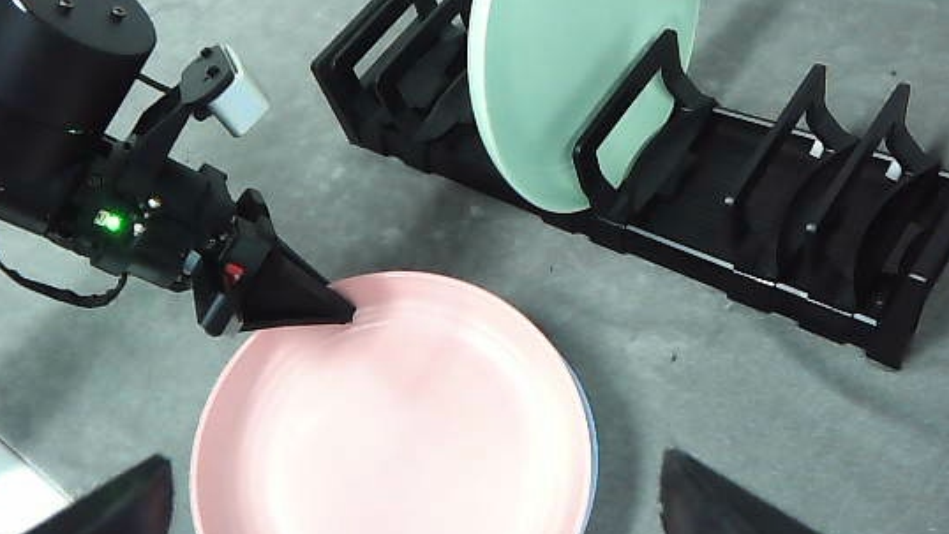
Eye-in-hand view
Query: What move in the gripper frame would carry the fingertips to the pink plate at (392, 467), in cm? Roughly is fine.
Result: Go 1 cm left, 18 cm down and 27 cm forward.
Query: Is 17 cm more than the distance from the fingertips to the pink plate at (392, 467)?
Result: nope
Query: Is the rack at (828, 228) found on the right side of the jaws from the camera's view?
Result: yep
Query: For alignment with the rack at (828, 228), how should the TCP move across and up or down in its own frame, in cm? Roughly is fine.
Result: The alignment correction needed for the rack at (828, 228) in the end effector's frame is 20 cm right and 4 cm down.
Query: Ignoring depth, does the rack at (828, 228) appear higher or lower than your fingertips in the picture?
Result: In the picture, the rack at (828, 228) appears higher than the fingertips.
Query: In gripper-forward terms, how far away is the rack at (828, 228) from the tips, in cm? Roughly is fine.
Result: 27 cm more.
